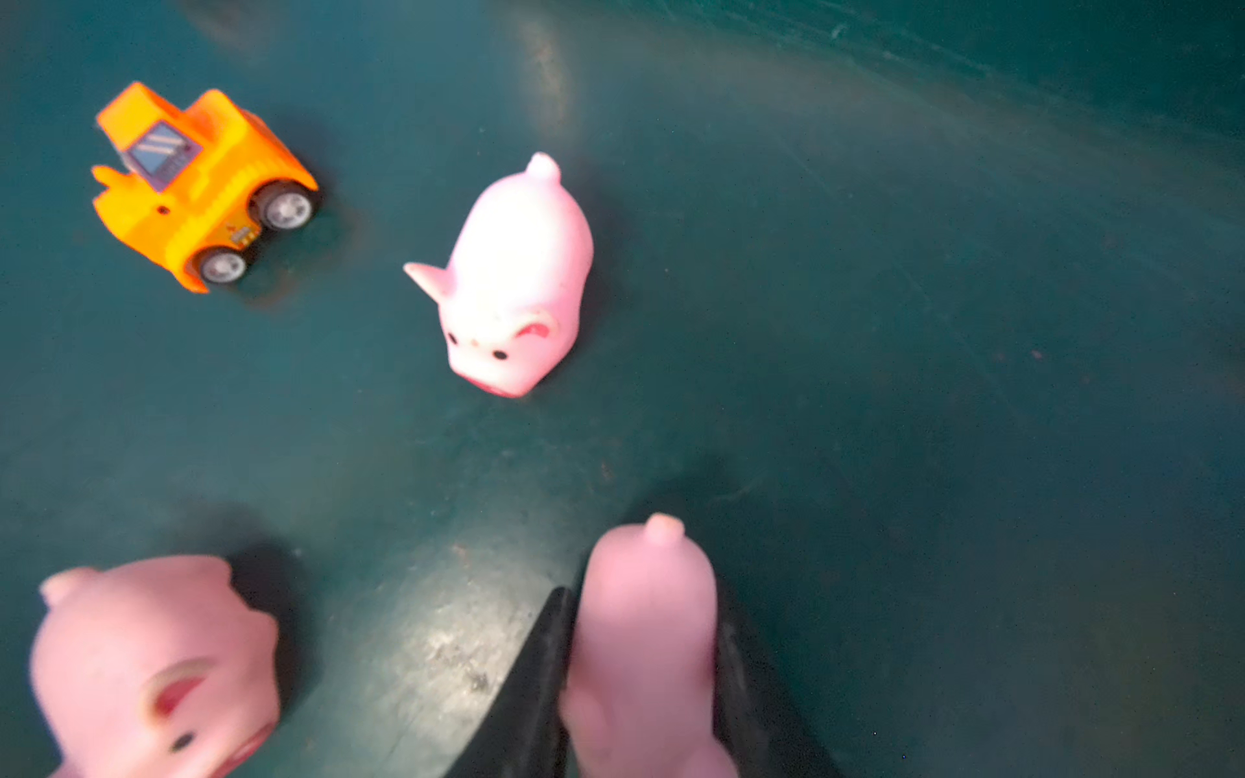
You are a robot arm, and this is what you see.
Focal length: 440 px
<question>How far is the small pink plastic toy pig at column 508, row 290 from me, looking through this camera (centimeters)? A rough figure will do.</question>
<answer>about 9 centimeters</answer>
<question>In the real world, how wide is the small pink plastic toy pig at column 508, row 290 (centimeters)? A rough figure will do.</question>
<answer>about 4 centimeters</answer>
